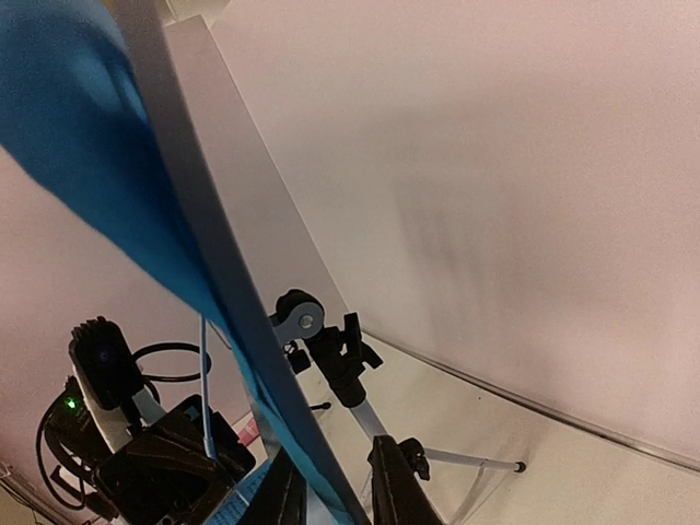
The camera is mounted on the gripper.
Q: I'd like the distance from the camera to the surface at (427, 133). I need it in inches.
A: 19.6 in.
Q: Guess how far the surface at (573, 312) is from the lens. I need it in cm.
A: 46.4 cm.
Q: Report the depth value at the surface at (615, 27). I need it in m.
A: 0.229 m.
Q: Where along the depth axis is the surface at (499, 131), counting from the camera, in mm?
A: 405 mm.
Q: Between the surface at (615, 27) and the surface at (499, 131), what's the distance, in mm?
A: 193 mm.
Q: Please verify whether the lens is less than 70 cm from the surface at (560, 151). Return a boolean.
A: True
